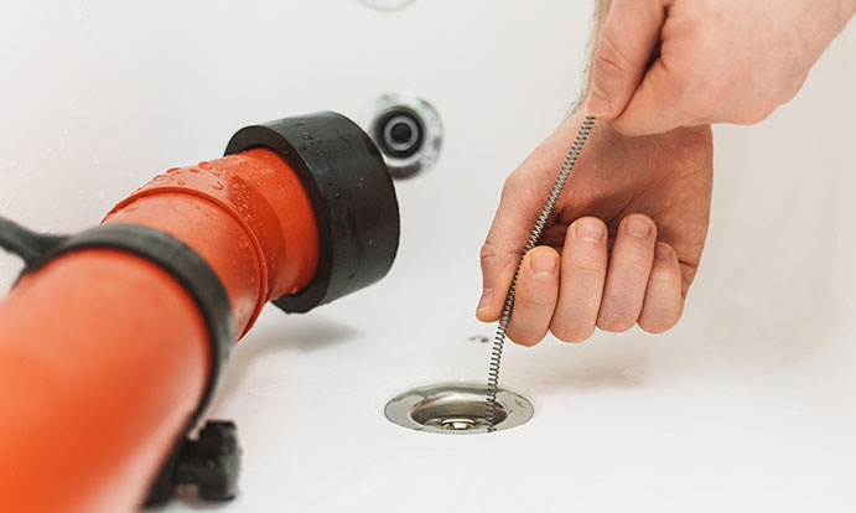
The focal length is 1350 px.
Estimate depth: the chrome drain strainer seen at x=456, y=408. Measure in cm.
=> Somewhere near 63.6 cm.
